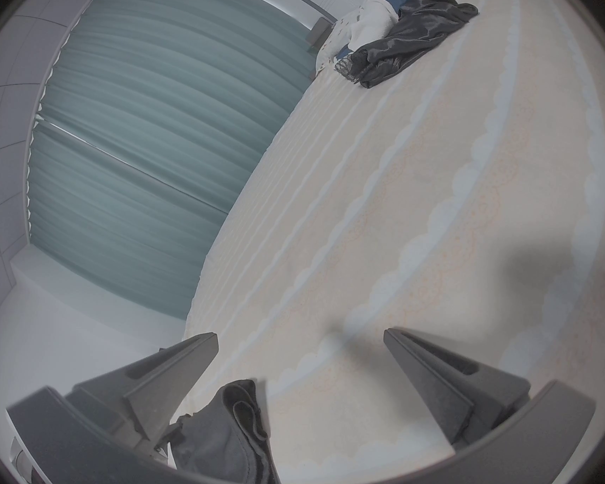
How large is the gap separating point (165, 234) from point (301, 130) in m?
1.623

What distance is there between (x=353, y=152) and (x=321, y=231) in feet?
0.350

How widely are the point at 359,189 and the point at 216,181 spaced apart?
1508 mm

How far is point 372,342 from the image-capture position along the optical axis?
97 mm

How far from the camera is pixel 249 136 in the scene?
1.285 meters

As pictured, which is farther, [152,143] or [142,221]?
[142,221]

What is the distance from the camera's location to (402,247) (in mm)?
109

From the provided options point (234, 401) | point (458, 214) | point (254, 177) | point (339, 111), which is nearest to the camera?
point (458, 214)

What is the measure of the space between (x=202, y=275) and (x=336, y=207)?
1.079 meters

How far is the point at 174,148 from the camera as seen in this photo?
115.6cm

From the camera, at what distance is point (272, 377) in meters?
0.151

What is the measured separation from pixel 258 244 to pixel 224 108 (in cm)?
137.2

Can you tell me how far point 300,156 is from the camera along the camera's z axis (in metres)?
0.378

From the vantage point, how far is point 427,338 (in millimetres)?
74

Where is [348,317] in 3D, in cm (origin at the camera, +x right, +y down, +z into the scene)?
(3.2, 5.3, 12.0)

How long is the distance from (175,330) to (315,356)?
252.5 centimetres

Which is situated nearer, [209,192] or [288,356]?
[288,356]

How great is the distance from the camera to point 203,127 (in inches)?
45.27

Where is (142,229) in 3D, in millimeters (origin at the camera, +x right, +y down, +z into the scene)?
(-1494, -119, 1355)

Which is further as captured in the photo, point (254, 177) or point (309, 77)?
point (309, 77)

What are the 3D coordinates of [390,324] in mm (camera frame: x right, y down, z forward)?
(51, 47, 95)

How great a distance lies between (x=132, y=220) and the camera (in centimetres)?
128.3

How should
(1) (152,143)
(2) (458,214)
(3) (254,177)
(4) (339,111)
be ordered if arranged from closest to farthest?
(2) (458,214), (4) (339,111), (3) (254,177), (1) (152,143)
